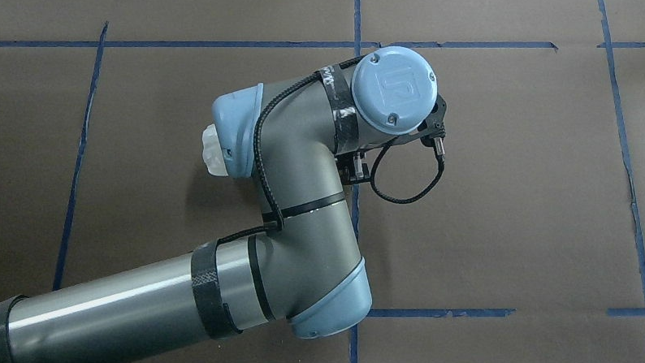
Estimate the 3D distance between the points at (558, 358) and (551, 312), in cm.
5.7
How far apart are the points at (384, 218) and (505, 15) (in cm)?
38.7
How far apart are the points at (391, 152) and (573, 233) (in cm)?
27.9
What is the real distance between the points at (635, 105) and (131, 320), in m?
0.743
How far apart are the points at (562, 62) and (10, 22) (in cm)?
87.5
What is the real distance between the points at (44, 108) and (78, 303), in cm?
49.6
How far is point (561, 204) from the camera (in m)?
0.813
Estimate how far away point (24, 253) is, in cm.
77.9
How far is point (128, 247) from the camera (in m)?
0.785
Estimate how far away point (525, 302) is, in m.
0.763
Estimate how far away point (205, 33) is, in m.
0.899
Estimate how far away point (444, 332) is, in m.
0.749
